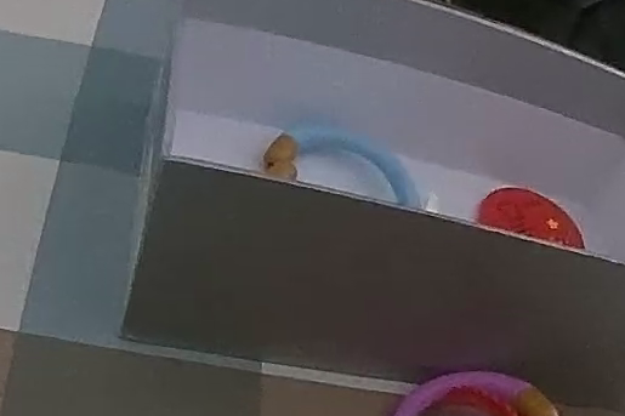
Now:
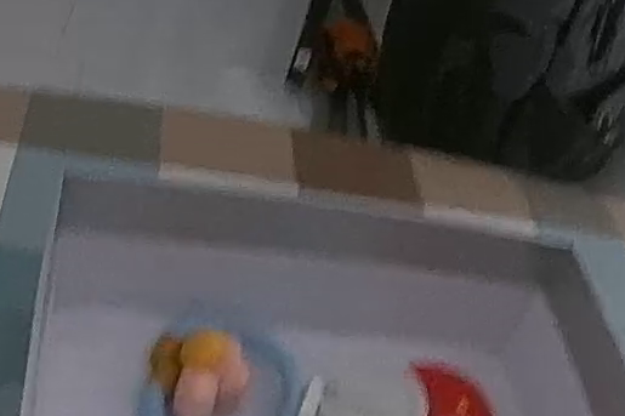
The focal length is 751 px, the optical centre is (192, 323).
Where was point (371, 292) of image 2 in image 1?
[481, 119]
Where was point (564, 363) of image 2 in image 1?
out of view
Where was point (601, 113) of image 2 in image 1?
out of view
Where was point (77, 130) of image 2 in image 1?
out of view
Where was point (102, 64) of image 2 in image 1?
out of view
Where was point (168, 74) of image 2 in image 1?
out of view
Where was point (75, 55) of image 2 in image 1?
out of view
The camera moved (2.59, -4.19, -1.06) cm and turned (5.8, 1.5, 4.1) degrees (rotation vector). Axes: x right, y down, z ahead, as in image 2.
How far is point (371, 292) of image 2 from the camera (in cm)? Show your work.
Same point in image 1: (481, 119)
Lens distortion: too large to triangulate
Depth ≈ 25.8 cm
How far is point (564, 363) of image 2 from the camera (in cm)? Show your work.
Same point in image 1: out of view, so can't triangulate
Depth ≈ 24.0 cm
